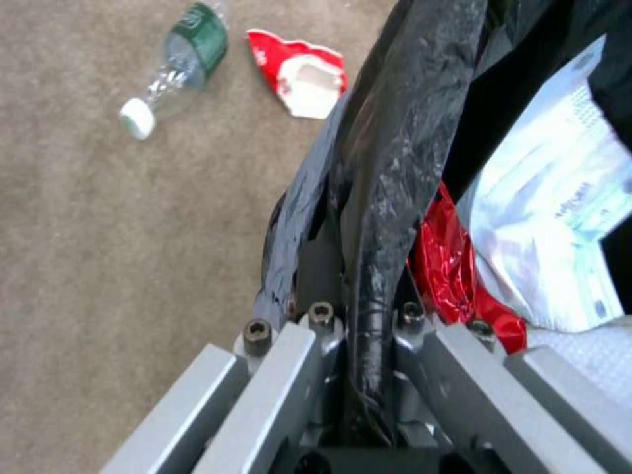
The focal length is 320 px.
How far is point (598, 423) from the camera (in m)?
0.061
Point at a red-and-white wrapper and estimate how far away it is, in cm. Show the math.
Location: (300, 71)
Endpoints: (285, 106), (302, 41)
Apparent span = sqrt((302 - 285)^2 + (106 - 41)^2) = 67 px
Real span ≈ 10.4 cm
Distance = focal length * real span / apparent span = 320 * 10.4 / 67 = 49.7 cm
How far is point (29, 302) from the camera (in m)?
0.302
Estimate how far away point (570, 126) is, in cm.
18.0
